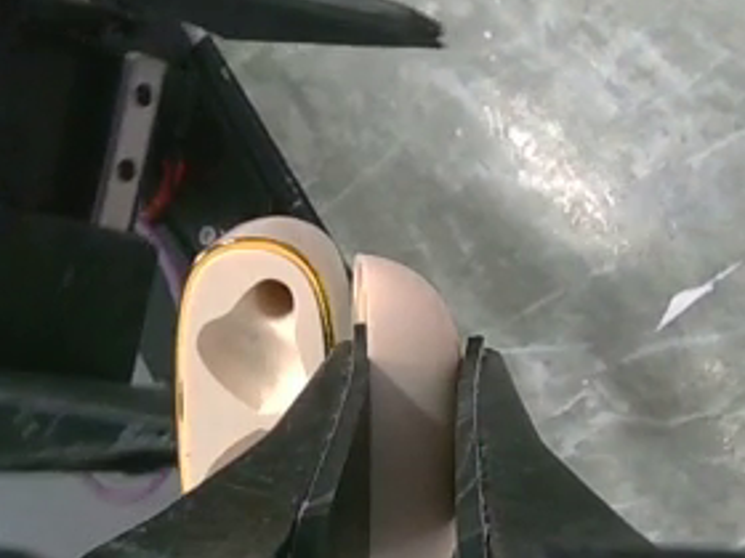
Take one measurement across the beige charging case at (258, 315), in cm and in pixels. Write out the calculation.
True span: about 3.3 cm
Endpoints: (177, 409), (327, 237)
Apparent span = sqrt((327 - 177)^2 + (409 - 237)^2) = 228 px
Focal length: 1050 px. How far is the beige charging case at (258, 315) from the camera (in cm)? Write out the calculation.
Depth = focal length * true span / apparent span = 1050 * 3.3 / 228 = 15.2 cm
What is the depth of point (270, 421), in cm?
14.9
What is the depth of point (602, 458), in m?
0.410
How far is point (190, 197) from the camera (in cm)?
53.5
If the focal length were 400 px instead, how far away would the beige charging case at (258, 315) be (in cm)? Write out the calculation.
Depth = focal length * true span / apparent span = 400 * 3.3 / 228 = 5.8 cm
